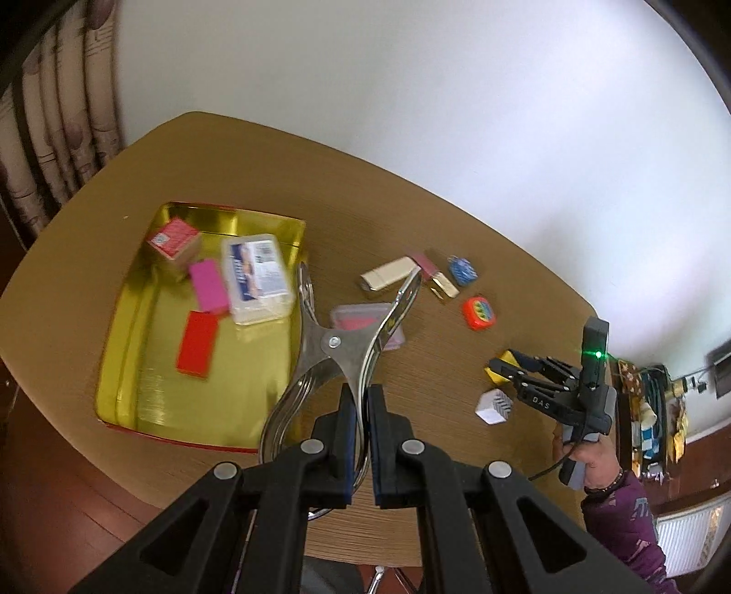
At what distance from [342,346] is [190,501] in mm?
90

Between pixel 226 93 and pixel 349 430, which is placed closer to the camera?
pixel 349 430

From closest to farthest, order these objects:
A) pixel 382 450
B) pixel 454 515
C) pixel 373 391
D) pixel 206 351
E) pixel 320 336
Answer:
pixel 454 515, pixel 382 450, pixel 373 391, pixel 320 336, pixel 206 351

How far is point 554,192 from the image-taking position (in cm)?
40.4

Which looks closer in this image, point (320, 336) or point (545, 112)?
point (320, 336)

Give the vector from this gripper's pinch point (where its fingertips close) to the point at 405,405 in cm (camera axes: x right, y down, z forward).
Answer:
(4.5, 6.3, 15.4)

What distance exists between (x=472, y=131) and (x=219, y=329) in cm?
46.7

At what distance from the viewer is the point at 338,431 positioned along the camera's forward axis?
0.286 feet

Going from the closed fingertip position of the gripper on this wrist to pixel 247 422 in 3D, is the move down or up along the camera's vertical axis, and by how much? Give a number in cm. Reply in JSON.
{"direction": "down", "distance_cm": 6.4}

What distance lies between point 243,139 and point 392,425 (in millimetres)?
516

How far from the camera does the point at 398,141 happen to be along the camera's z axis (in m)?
0.422

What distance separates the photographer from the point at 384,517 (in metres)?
0.223

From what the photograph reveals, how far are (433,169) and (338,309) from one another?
341 mm

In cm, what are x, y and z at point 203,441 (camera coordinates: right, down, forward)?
(-14.2, 11.4, 20.4)

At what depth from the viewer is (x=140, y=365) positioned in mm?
205

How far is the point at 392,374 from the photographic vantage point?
29.7 centimetres

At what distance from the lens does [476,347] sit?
14.11 inches

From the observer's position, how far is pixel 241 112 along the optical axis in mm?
410

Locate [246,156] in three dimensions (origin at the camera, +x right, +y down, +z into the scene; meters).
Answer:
(-0.190, -0.258, 0.380)

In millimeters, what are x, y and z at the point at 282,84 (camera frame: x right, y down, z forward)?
(-141, -402, 358)

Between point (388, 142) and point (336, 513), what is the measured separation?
1.764 feet

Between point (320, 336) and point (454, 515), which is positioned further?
point (320, 336)

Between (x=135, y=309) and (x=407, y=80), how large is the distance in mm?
477

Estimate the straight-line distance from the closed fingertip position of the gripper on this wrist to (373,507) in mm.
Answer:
179

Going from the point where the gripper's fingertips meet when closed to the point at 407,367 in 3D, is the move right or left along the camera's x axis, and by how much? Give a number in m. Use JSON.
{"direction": "right", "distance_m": 0.050}

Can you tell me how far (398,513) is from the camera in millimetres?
229

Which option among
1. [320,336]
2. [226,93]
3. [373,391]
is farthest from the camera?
[226,93]
